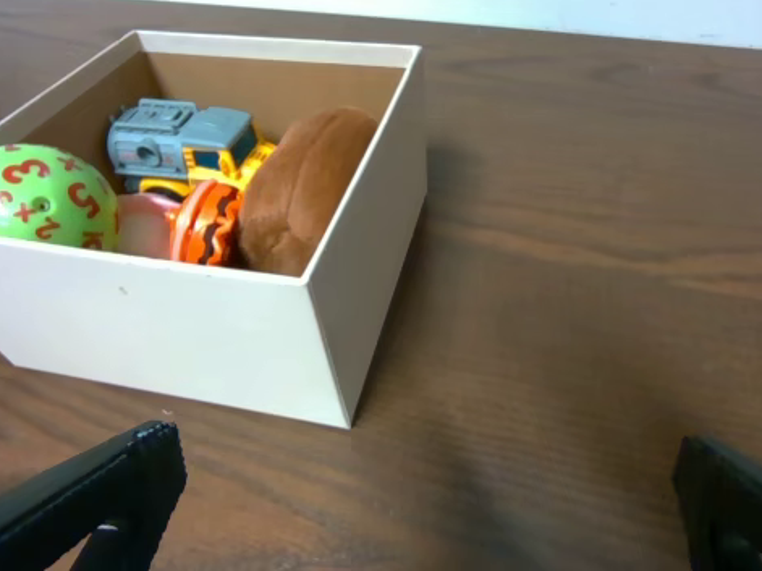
Prompt: the container at (156, 330) less than 0.1 m from the end effector fingertips
Response: No

